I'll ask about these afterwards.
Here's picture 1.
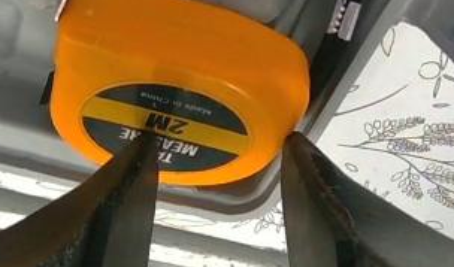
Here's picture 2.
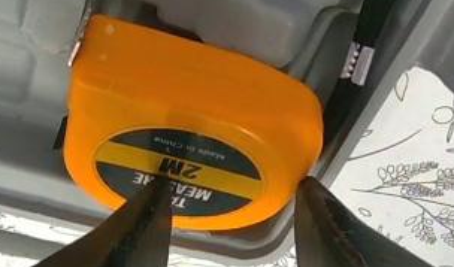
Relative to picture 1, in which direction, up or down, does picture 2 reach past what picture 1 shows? Up
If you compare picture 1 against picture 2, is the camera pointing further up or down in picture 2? Up
